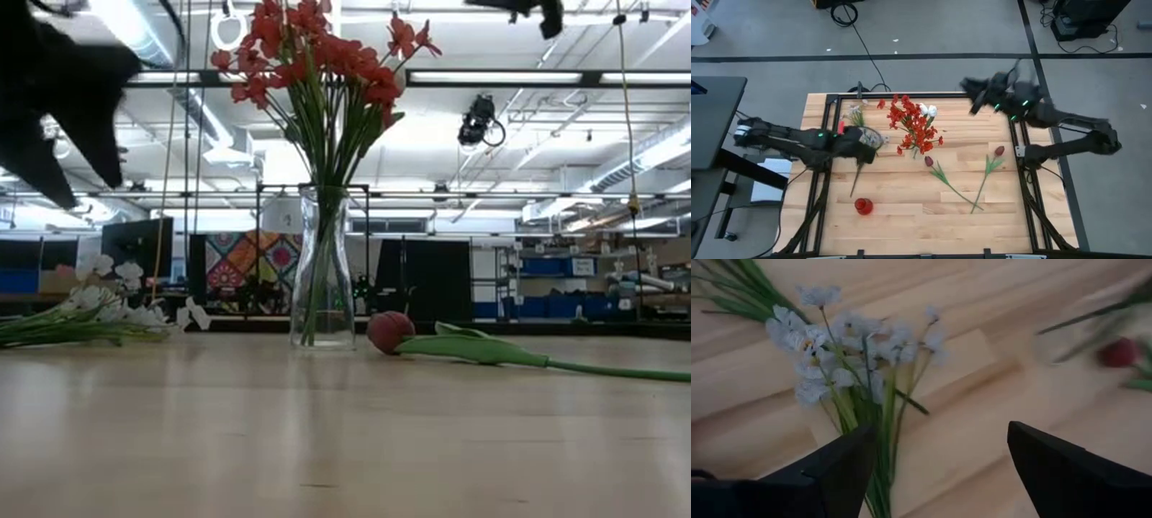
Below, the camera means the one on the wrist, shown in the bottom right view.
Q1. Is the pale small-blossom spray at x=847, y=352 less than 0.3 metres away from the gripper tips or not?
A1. yep

